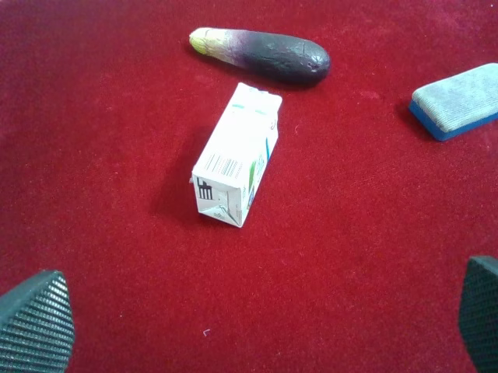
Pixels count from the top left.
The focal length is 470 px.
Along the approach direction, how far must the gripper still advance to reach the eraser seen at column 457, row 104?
~35.6 centimetres
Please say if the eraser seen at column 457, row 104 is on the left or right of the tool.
Right
